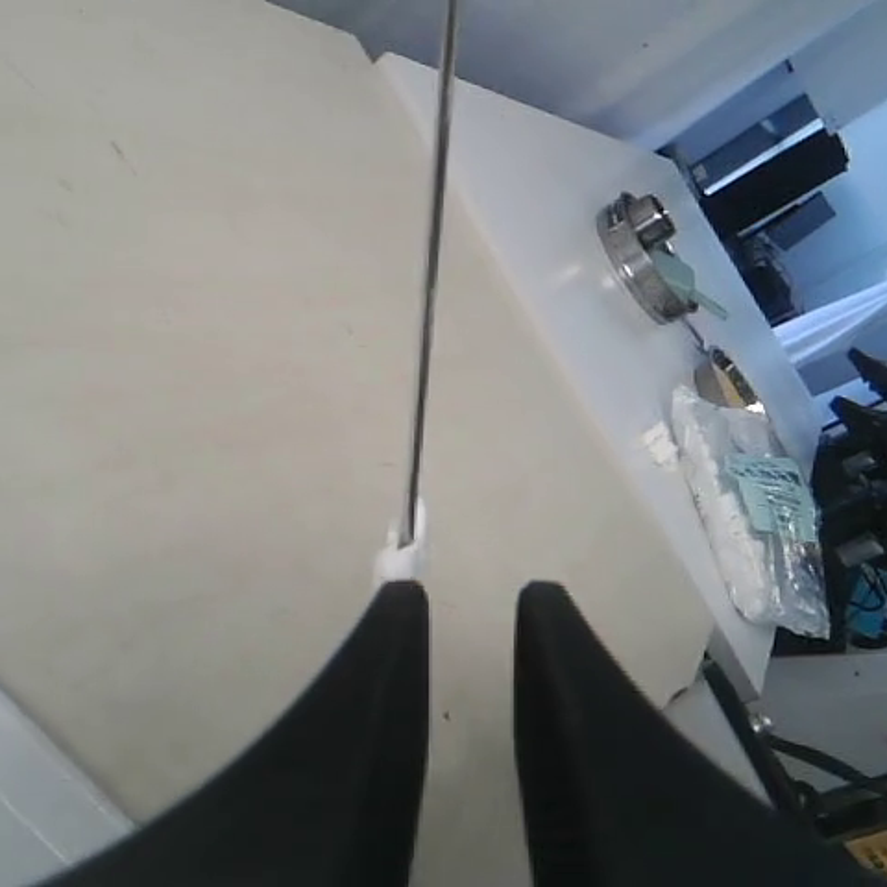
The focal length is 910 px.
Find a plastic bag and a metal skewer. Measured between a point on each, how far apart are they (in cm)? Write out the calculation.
Plastic bag: at (751, 490), depth ≈ 101.5 cm
Metal skewer: at (435, 268), depth ≈ 75.2 cm
Gap in the image plane ≈ 40.1 cm
Depth gap = 101.5 - 75.2 = 26.3 cm
Total distance = √(gap in the image plane² + depth gap²) = √(40.1² + 26.3²) = 48.0 cm
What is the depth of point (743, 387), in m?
1.398
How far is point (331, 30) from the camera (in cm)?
90.9
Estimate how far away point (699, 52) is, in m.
1.832
